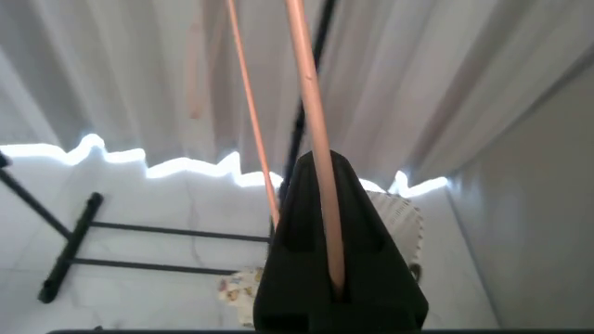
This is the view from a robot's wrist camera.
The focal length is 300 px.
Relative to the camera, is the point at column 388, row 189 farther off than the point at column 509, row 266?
yes
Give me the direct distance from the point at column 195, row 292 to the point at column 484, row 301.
113.6 cm or so.
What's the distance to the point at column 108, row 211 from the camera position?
The camera is 117.2 cm from the point at column 108, row 211.
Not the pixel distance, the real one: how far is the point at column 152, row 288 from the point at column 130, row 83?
Somewhere around 72.5 cm.
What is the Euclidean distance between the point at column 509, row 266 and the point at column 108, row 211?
158.0 cm
